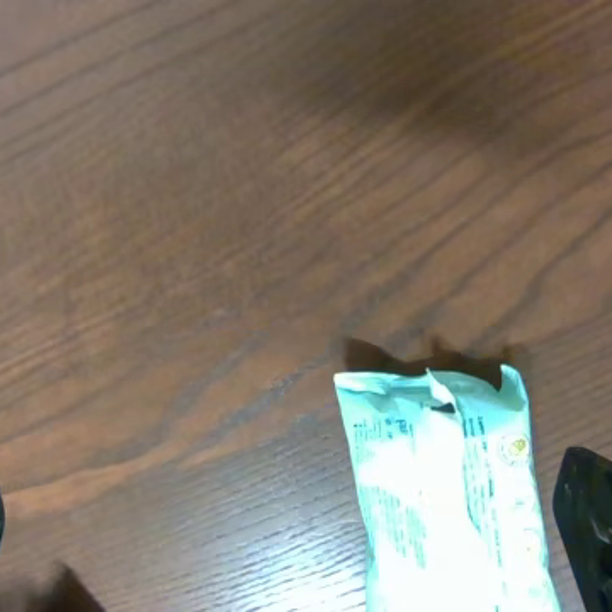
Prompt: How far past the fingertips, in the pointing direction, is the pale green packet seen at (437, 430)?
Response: approximately 0.108 m

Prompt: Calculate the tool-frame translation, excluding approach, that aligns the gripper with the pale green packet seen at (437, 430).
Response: right 0.068 m / down 0.067 m

